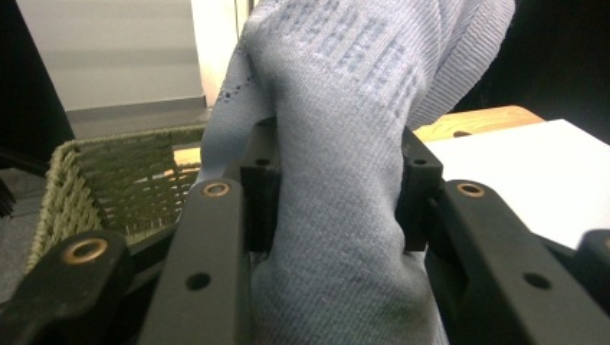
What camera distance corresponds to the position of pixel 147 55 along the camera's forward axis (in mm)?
1466

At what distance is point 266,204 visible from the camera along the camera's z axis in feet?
0.25

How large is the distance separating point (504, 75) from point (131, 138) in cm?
174.2

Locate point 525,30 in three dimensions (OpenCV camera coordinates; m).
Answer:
(1.002, -0.643, 1.403)

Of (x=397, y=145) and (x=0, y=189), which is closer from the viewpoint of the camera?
(x=397, y=145)

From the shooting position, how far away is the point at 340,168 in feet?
0.24

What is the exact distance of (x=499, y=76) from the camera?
1.54m

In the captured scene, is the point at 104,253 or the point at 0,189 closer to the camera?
the point at 104,253

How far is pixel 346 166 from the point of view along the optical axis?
7.3 centimetres

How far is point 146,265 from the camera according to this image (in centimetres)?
6.8

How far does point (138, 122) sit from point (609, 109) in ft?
6.65

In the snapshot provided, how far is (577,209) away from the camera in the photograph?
45.6 centimetres

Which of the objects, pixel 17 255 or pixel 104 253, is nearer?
pixel 104 253

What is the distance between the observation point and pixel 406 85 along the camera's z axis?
8.3cm

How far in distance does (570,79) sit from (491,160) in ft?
3.71

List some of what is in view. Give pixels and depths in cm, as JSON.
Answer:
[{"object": "basket", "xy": [108, 187], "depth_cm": 30.8}, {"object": "cloth", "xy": [338, 178], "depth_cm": 7.3}]

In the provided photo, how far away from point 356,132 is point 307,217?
2.3cm

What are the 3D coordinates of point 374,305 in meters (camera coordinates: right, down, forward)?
(0.016, 0.030, 0.069)
